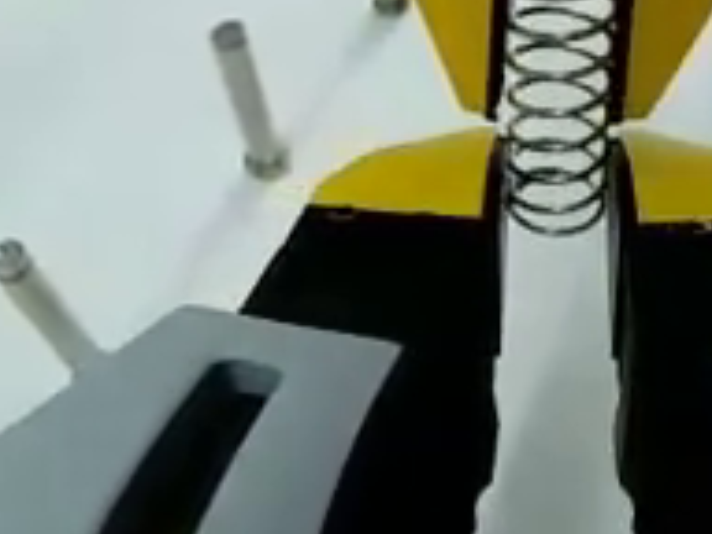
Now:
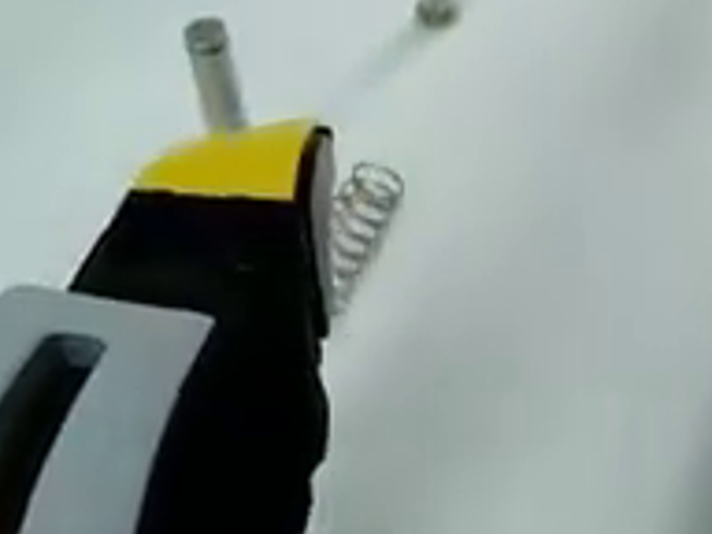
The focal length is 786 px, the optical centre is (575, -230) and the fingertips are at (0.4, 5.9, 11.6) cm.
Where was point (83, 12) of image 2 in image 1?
out of view
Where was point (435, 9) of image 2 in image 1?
[262, 158]
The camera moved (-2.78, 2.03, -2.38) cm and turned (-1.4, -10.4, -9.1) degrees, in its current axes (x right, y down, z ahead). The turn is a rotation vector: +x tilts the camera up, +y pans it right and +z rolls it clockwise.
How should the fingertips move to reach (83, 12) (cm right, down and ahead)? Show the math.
Same point in image 1: out of view, so can't triangulate
Depth by eye ~ 24.0 cm
Right of the camera ~ -18.3 cm
Down from the camera ~ 9.0 cm
From the fingertips = (right, down, depth) - fingertips = (-18.3, 9.0, 24.0) - (0.4, 5.9, 11.6) = (-18.7, 3.1, 12.4) cm
Is that point where the fingertips would close? no
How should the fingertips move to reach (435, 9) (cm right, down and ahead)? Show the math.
Same point in image 1: (262, 158)
Lens distortion: too large to triangulate
Depth by eye ~ 26.5 cm
Right of the camera ~ -4.9 cm
Down from the camera ~ 8.4 cm
From the fingertips = (right, down, depth) - fingertips = (-4.9, 8.4, 26.5) - (0.4, 5.9, 11.6) = (-5.3, 2.5, 14.9) cm
Is that point where the fingertips would close? no
